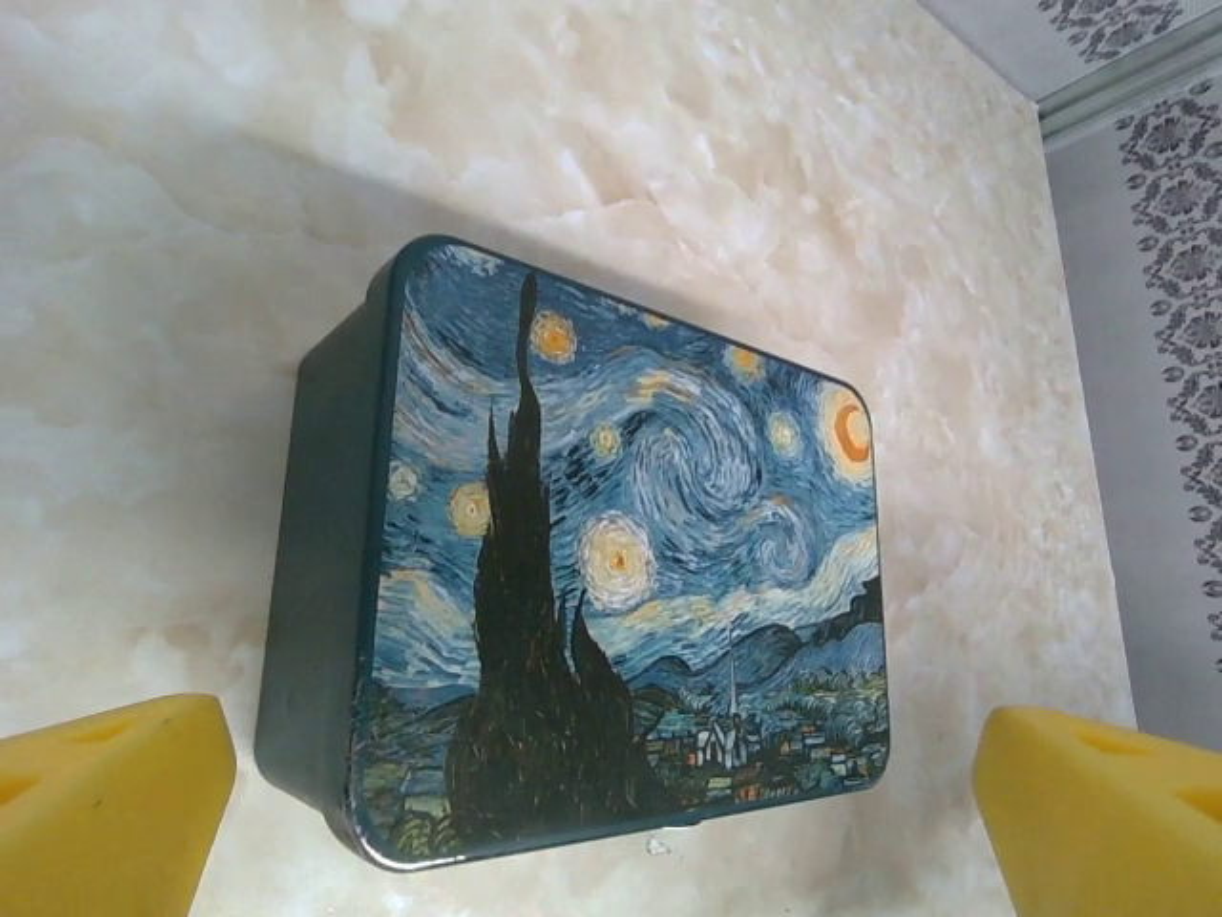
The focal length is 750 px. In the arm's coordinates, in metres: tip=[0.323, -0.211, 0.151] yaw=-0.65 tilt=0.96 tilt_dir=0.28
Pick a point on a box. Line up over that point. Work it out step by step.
Box: at (611, 554)
Where the gripper would land: (391, 714)
Error right in the image ≈ 0.052 m
Error up in the image ≈ 0.034 m
Image right, in the arm's axes = (cos(yaw), sin(yaw)) = (cos(-0.65), sin(-0.65)) = (0.796, -0.605)
Image up, in the arm's axes = (-sin(yaw), cos(yaw)) = (0.605, 0.796)
Move = error right · image right + error up · image up = 0.052 · (0.796, -0.605) + 0.034 · (0.605, 0.796) = (0.062, -0.004) m
Goal = tip + move = (0.323, -0.211) + (0.062, -0.004) = (0.385, -0.215) m
Distance to move = √(0.062² + (-0.004)²) = 0.062 m
Already lined up (within 0.02 m)? 0.062 ≥ 0.02, so no
